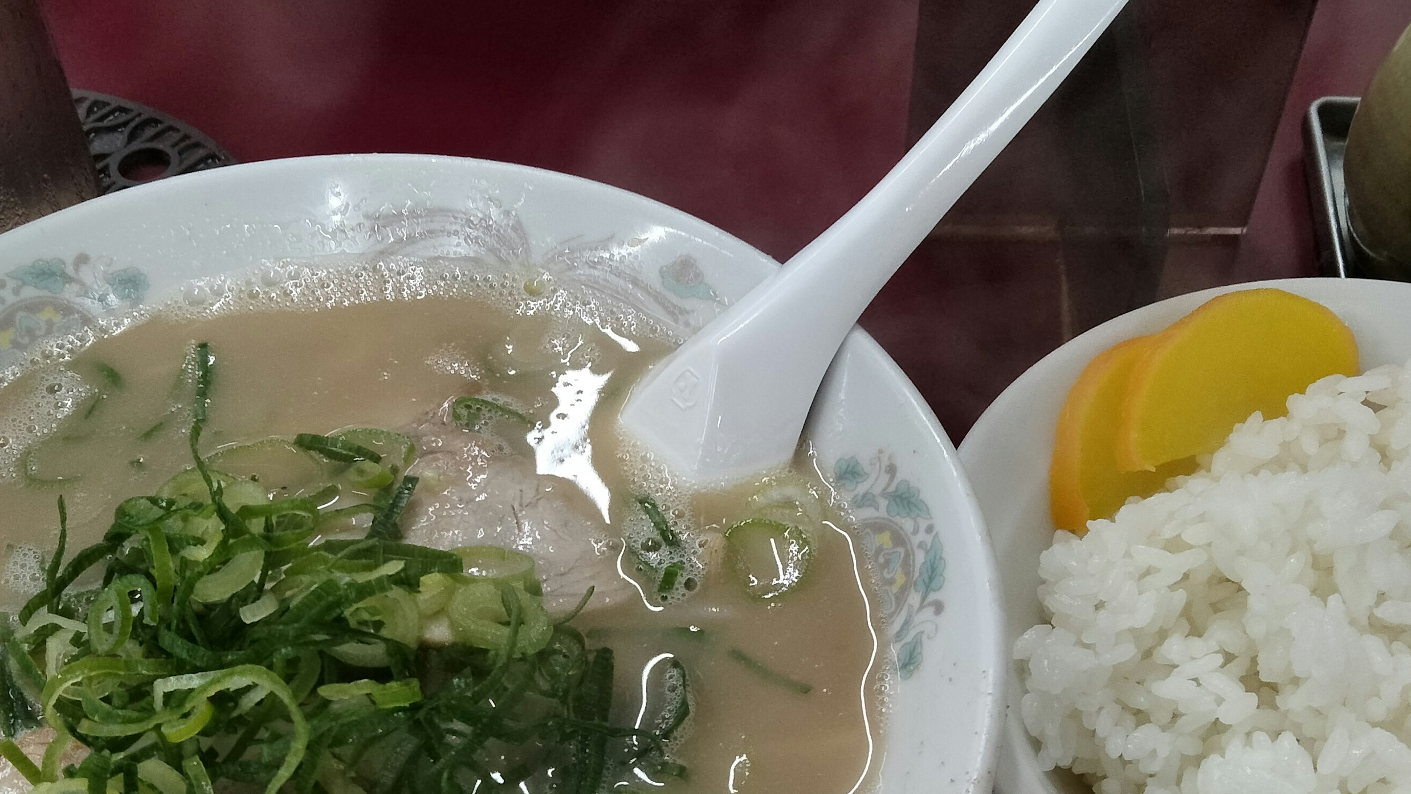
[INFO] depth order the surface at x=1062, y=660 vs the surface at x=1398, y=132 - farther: the surface at x=1398, y=132
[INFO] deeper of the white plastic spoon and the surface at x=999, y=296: the surface at x=999, y=296
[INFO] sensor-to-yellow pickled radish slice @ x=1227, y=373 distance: 12.1 inches
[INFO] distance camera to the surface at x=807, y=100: 17.1 inches
